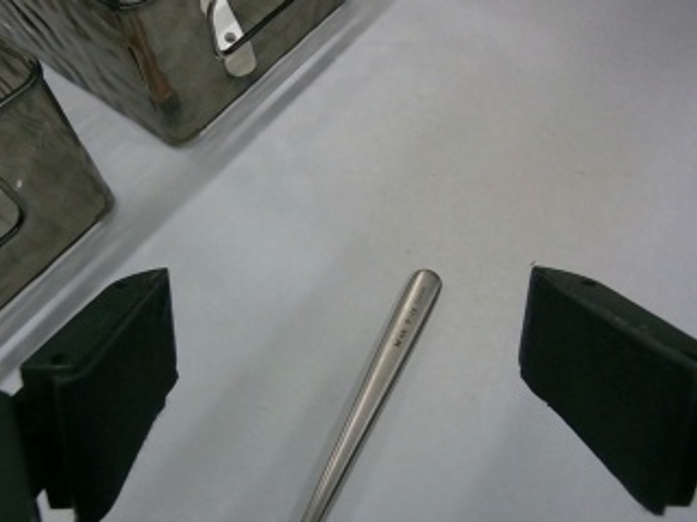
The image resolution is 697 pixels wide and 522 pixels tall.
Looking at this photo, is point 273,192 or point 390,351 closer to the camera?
point 390,351

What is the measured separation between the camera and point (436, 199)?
0.223m

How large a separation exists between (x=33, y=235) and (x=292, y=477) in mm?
135

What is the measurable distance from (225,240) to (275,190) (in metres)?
0.034

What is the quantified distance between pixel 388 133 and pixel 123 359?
19.1 cm

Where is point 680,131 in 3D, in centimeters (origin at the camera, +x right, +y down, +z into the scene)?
(16.8, -6.6, 25.3)

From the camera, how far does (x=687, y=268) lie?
218 millimetres

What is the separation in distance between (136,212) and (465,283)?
14.9 centimetres

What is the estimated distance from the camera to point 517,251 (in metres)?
0.214

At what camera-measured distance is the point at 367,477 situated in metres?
0.168

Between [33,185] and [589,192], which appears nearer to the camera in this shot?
[33,185]

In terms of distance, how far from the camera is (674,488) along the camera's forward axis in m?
0.072

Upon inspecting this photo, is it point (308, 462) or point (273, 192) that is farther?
point (273, 192)

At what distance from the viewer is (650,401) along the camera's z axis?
2.92 inches

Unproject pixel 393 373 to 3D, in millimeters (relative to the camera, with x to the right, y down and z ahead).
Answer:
(17, 44, 186)

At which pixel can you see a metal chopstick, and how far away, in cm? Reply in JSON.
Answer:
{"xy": [382, 359], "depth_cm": 18.7}

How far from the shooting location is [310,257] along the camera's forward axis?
204 mm

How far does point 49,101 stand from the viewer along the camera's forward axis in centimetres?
14.9
